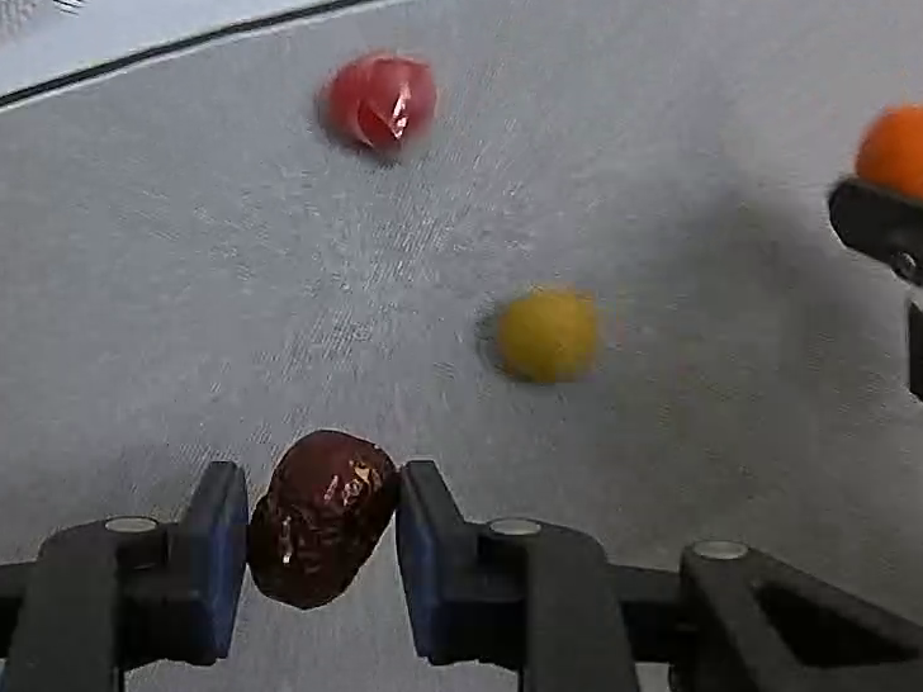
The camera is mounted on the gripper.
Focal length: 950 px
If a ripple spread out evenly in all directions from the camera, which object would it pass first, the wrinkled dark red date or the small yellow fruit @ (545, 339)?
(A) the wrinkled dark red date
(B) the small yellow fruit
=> A
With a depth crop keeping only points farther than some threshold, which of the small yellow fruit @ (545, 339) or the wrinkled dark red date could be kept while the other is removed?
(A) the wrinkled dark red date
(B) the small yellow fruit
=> B
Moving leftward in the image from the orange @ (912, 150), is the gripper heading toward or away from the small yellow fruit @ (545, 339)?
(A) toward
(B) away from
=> A
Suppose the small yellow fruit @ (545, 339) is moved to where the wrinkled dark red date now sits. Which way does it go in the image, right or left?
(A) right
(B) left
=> B
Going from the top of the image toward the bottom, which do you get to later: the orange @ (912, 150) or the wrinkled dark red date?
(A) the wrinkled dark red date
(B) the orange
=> A
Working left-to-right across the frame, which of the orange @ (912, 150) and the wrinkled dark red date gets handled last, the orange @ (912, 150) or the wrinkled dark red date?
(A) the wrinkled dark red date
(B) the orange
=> B
